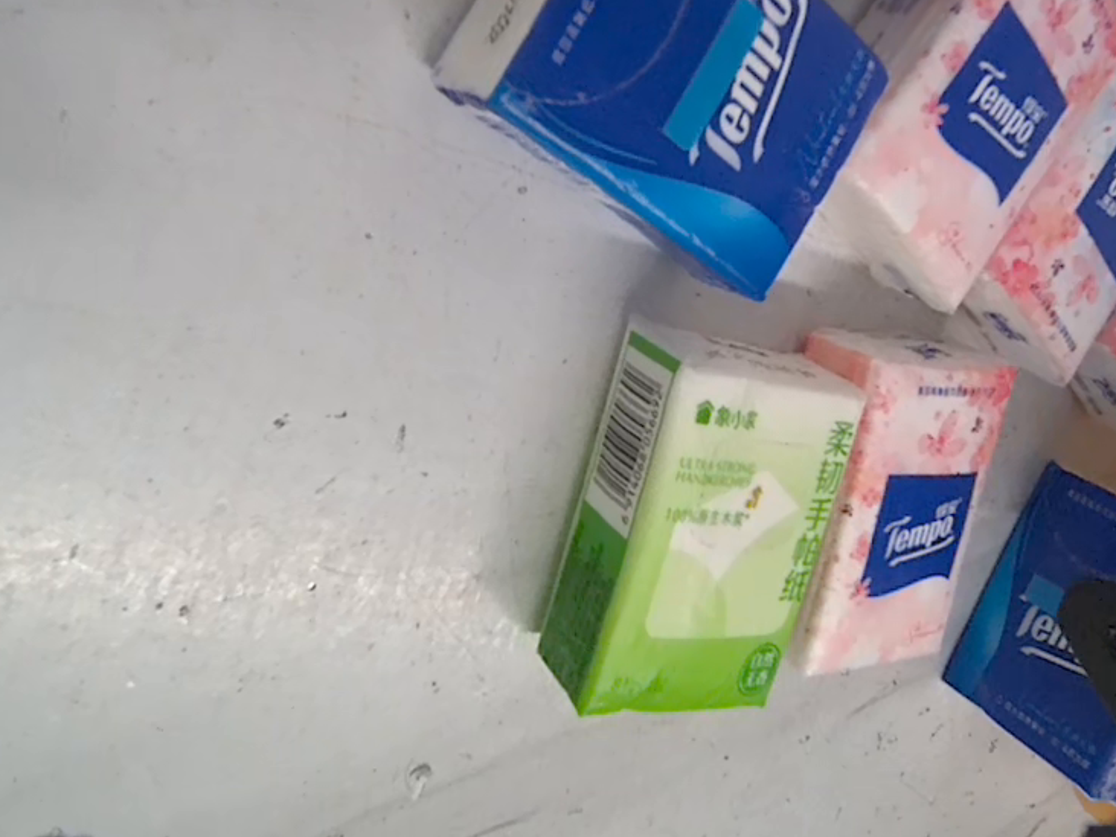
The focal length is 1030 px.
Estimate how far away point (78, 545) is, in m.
0.175
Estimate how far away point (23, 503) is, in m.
0.168
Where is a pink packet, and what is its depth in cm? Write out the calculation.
Position in the image: (932, 386)
Opposite edges: (901, 658), (909, 340)
Apparent size = √((909 - 901)² + (658 - 340)²) = 318 px
Physical size ≈ 7.7 cm
Distance = focal length × physical size / apparent size = 1030 × 7.7 / 318 = 24.9 cm
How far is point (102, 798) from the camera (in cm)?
19.0
